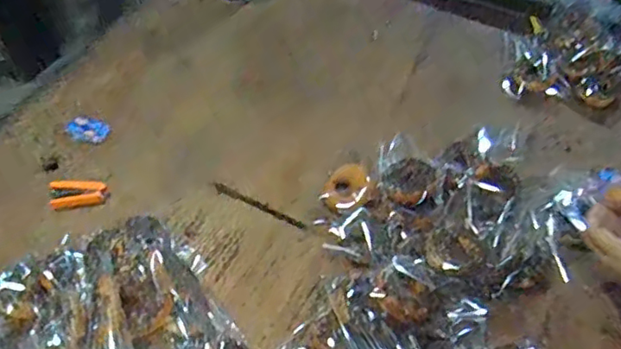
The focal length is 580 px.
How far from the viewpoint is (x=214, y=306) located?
35.62 inches

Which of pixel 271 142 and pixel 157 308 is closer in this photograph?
pixel 157 308

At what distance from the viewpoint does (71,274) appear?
2.878 feet

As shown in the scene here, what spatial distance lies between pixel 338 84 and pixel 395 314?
55.1cm

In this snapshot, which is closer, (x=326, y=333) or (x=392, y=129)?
(x=326, y=333)

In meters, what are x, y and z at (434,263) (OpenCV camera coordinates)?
(0.190, 0.138, 0.880)

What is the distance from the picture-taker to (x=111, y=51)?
52.92 inches

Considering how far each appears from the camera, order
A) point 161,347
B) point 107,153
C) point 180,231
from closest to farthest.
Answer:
point 161,347 → point 180,231 → point 107,153

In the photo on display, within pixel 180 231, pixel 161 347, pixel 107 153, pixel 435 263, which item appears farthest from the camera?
pixel 107 153

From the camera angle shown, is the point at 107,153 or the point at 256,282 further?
the point at 107,153

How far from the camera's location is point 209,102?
1.15 m

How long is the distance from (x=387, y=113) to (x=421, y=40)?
0.17 metres

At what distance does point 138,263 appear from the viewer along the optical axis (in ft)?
2.79

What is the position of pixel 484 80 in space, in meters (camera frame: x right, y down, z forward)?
(0.364, -0.192, 1.223)

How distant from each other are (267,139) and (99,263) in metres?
0.41

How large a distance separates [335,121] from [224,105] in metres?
0.22

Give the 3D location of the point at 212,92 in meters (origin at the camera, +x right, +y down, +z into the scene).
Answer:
(-0.190, -0.157, 1.163)

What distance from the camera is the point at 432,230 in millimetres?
910

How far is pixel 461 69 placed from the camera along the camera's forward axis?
1.23 m

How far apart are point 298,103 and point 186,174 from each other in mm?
279

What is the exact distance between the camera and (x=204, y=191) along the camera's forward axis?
3.379 ft

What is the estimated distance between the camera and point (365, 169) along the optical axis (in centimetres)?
101.3

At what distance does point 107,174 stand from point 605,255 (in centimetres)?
82.1
